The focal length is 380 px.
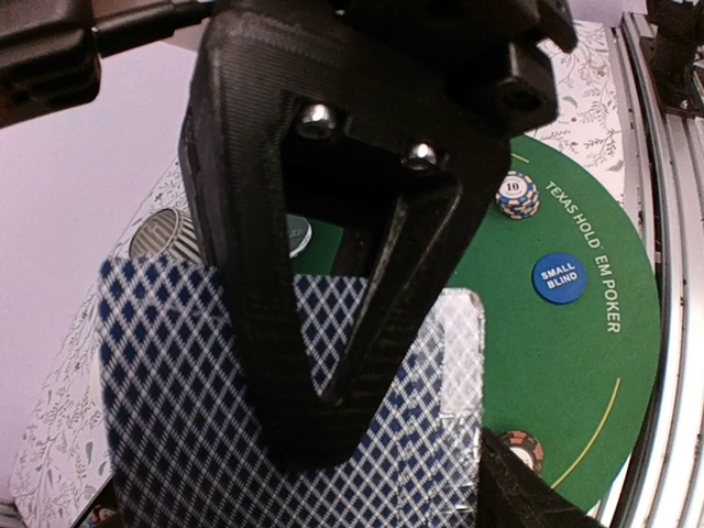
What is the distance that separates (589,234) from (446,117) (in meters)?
0.297

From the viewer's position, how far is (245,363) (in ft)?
0.204

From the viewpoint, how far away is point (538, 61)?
6.1 cm

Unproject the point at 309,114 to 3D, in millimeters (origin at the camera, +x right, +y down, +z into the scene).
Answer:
(-7, -24, 59)

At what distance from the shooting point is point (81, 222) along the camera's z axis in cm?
50.4

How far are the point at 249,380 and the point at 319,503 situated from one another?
3.2 cm

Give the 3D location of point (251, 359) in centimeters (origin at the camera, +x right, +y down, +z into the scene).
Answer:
(-1.7, 1.7, 6.1)

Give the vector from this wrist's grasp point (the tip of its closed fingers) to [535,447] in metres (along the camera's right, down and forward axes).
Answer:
(0.123, 0.073, 0.113)

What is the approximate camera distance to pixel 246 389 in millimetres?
64

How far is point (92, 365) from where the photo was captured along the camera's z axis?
435mm

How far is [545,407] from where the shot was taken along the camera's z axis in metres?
0.239

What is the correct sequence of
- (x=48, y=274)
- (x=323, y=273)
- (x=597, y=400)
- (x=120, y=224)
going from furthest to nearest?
(x=120, y=224) → (x=48, y=274) → (x=323, y=273) → (x=597, y=400)

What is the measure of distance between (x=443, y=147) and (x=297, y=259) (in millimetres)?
335

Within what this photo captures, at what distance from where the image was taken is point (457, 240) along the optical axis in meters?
0.078

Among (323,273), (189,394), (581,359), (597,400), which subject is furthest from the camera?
(323,273)

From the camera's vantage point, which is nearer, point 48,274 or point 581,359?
point 581,359

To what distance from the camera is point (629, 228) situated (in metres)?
0.278

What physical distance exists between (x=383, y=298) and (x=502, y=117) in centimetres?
4.6

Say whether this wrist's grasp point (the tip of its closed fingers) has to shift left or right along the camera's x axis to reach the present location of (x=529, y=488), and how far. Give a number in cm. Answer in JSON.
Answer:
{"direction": "right", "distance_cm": 3.6}

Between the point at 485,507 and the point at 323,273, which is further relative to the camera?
the point at 323,273

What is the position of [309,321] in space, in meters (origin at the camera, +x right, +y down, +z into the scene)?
(-0.007, 0.012, 0.069)

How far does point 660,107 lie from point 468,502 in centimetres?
50.5

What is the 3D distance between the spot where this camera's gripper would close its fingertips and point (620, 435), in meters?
0.240

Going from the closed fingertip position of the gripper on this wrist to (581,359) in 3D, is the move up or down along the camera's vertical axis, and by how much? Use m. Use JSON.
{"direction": "down", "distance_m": 0.026}

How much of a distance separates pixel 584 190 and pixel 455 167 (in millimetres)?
324

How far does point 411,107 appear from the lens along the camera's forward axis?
0.067m
